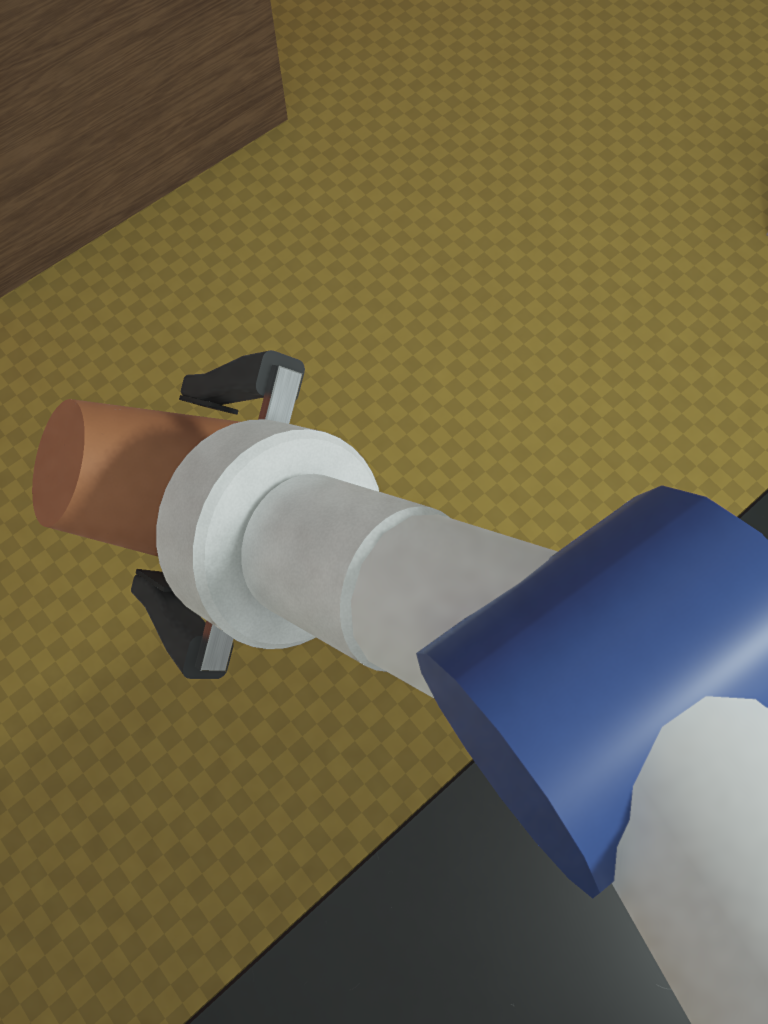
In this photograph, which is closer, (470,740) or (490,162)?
(470,740)

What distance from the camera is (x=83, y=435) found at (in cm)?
31.4

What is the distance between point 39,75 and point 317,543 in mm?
1637

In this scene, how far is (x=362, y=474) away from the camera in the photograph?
289mm

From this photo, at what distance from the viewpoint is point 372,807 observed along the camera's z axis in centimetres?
141.0

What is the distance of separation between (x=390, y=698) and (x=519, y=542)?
1.321m

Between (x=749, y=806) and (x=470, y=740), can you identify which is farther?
(x=470, y=740)

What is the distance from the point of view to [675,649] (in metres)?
0.152

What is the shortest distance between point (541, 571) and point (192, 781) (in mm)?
1398

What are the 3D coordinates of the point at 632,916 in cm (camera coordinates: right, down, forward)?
(4.8, 7.8, 15.0)

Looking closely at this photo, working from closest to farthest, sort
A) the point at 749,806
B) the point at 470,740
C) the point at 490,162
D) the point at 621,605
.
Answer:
the point at 749,806 → the point at 621,605 → the point at 470,740 → the point at 490,162

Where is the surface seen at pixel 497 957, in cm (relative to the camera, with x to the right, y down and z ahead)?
(7.5, 29.3, 50.7)

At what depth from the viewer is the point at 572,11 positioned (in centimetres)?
212.9

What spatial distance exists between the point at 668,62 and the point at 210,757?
2.073 meters

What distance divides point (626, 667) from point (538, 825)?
0.152ft

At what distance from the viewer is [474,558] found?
0.196 metres

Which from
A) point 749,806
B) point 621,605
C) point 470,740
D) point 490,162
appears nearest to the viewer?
point 749,806

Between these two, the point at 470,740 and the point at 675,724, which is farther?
the point at 470,740

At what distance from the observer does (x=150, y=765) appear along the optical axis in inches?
56.61

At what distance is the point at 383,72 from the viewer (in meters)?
2.052

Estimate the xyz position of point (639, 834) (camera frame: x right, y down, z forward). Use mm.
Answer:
(48, 60, 145)

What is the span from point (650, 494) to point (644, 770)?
65mm

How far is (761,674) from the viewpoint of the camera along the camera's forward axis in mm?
154
